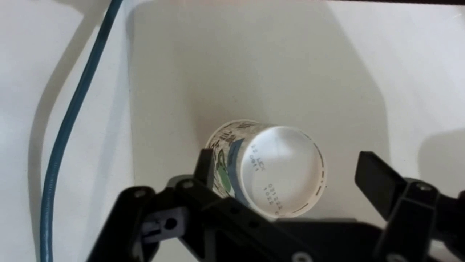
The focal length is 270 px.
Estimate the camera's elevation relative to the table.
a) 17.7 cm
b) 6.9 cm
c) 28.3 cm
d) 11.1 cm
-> c)
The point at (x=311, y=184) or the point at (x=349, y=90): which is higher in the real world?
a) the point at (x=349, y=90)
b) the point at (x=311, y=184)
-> b)
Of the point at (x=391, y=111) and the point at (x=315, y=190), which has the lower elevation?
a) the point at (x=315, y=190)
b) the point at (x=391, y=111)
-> b)
